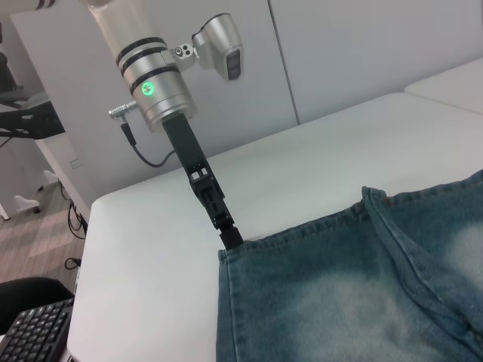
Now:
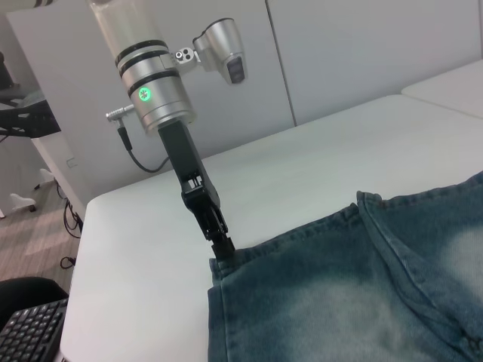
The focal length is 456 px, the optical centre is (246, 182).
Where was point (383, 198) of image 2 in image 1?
[387, 195]
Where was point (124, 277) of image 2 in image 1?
[131, 275]
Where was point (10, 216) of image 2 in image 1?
[14, 217]
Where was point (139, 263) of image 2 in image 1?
[146, 261]
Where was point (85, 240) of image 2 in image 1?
[91, 239]
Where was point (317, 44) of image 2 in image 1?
[320, 42]
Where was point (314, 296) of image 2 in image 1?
[320, 292]
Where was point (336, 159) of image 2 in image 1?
[340, 157]
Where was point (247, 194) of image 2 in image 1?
[251, 192]
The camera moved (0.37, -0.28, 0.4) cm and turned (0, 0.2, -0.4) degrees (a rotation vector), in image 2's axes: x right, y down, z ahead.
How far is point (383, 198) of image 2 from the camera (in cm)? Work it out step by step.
Same point in image 1: (387, 195)
Lens distortion: small
With the camera's turn undone = (387, 195) rotated by (0, -0.2, 0.4) degrees = (385, 196)
Shift in x = 385 - 383 = 2 px, too small to triangulate
Depth ≈ 53.2 cm
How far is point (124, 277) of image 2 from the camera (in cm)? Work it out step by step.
Same point in image 1: (131, 275)
Lens distortion: small
With the camera's turn undone = (131, 275) rotated by (0, -0.2, 0.4) degrees = (129, 274)
Shift in x = 129 - 124 = 5 px, too small to triangulate
Depth ≈ 53.8 cm
